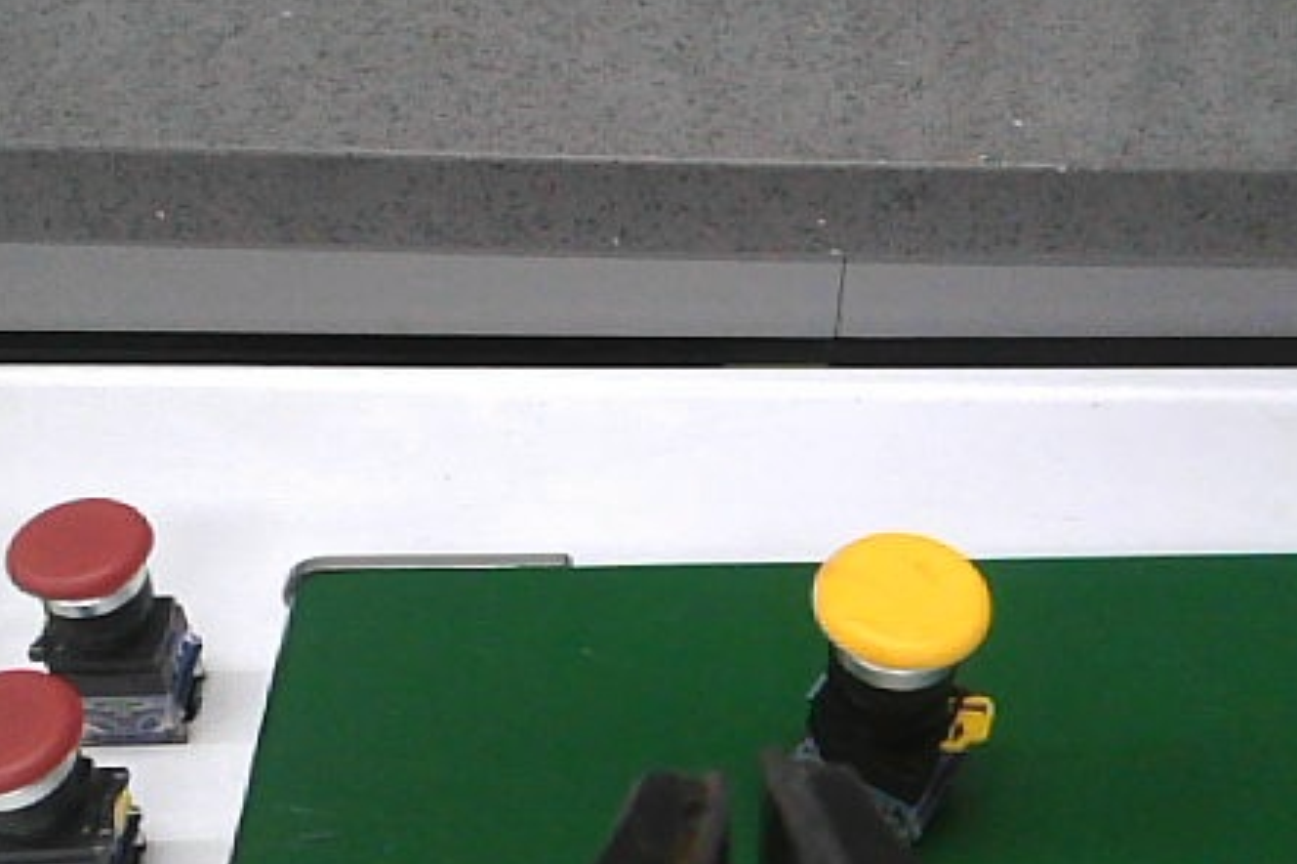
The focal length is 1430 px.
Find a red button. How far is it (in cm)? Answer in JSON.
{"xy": [4, 730], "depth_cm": 35.3}
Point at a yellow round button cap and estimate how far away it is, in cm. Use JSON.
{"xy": [900, 598], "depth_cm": 31.0}
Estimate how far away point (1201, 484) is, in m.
0.55
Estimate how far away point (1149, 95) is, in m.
0.57
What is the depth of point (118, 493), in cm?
52.4
